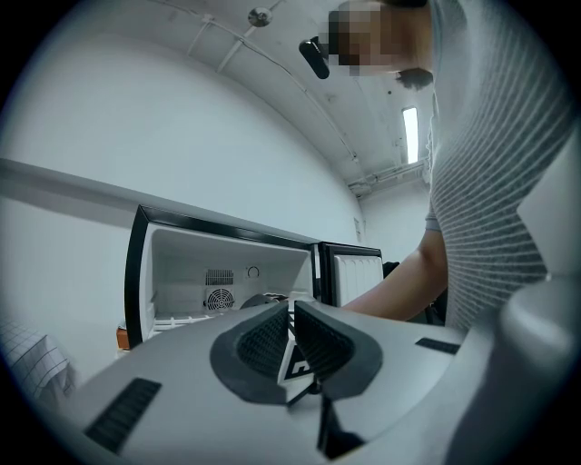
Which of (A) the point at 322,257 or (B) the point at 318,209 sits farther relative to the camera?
(B) the point at 318,209

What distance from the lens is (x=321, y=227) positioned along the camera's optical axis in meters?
1.66

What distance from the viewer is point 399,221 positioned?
8.971 ft

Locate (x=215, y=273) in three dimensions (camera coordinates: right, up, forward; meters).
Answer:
(-0.232, -0.131, 0.379)

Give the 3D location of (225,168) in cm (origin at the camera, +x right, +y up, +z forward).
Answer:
(-45.2, 43.3, 84.1)

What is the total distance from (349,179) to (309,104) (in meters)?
1.90

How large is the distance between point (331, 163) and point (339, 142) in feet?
1.68

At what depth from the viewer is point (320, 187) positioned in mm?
1884

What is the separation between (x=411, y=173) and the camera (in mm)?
2473

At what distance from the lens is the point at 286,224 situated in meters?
1.19

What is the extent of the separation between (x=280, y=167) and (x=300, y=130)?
3.381 ft

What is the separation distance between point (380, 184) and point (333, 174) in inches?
59.16

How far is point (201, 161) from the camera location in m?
0.72

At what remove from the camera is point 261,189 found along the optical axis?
1.06 m

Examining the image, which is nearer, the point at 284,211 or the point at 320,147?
the point at 284,211

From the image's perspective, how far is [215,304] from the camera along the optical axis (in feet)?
1.14

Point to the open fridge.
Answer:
(138, 264)
